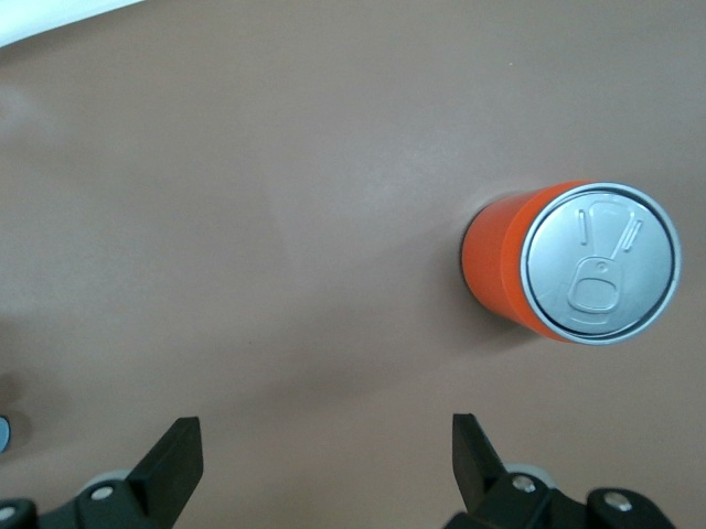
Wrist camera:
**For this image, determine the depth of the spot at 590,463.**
0.658 meters

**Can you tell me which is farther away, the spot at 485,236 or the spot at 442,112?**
the spot at 442,112

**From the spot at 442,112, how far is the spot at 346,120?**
0.139 meters

